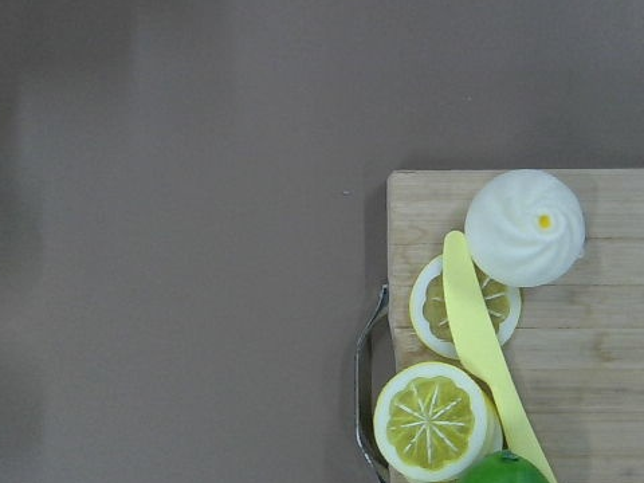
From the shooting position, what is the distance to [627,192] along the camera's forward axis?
1.120 feet

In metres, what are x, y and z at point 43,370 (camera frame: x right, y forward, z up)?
(-0.154, 0.345, -0.072)

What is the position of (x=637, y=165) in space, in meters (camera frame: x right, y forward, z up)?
(0.178, 0.353, 0.043)

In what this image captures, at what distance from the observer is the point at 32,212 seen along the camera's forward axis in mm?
353

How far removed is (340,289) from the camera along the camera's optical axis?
1.141 ft

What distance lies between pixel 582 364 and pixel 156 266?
0.786 ft

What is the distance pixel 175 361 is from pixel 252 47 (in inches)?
7.22

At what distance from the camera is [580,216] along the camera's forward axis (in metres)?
0.31

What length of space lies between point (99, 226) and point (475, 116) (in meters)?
0.22

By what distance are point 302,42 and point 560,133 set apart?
15.5 cm

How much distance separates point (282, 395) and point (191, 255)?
0.305ft

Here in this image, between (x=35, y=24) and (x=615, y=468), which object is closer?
(x=615, y=468)

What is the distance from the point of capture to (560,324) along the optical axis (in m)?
0.34

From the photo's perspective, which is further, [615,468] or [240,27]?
[240,27]

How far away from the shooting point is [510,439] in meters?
0.32

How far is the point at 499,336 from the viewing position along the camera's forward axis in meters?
0.33

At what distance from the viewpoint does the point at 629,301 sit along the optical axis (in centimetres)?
33.7

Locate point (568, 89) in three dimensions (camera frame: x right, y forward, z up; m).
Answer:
(0.140, 0.357, 0.086)

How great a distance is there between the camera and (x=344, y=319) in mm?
346

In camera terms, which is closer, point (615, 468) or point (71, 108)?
point (615, 468)

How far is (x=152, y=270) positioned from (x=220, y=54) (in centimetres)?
12.9
